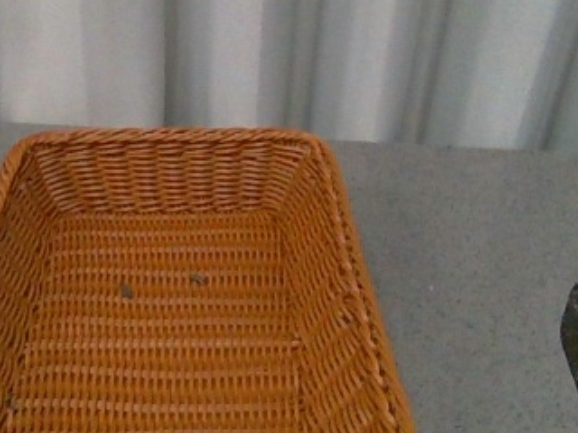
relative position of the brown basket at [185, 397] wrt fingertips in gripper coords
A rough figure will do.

0.01 m left, then 0.26 m down, then 0.21 m forward

